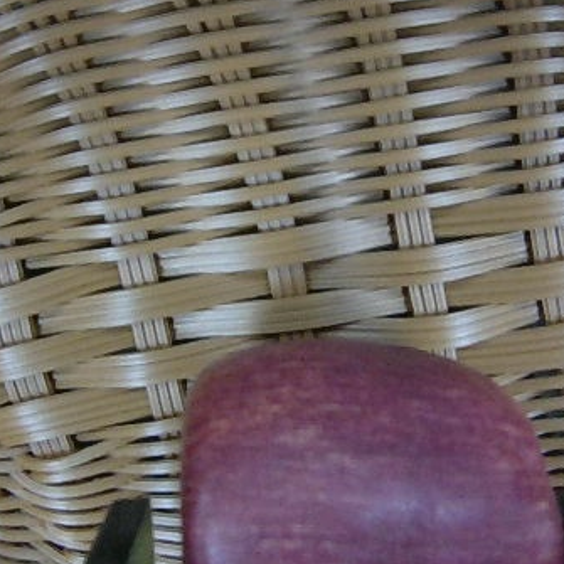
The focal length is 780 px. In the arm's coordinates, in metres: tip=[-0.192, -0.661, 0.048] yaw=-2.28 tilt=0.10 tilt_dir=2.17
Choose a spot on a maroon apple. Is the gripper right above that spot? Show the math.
Maroon apple: pixel (371, 505)
Where the gripper would land: (340, 525)
Error right in the image ≈ 0.004 m
Error up in the image ≈ 0.021 m
Image right, in the arm's axes = (cos(yaw), sin(yaw)) = (cos(-2.28), sin(-2.28)) = (-0.651, -0.759)
Image up, in the arm's axes = (-sin(yaw), cos(yaw)) = (0.759, -0.651)
Move = error right × image right + error up × image up = 0.004 × (-0.651, -0.759) + 0.021 × (0.759, -0.651) = (0.013, -0.017) m
New position = tip + move = (-0.192, -0.661) + (0.013, -0.017) = (-0.179, -0.678) m
Length of the move = √(0.013² + (-0.017)²) = 0.021 m
Lined up (within 0.02 m)? 0.021 ≥ 0.02, so no
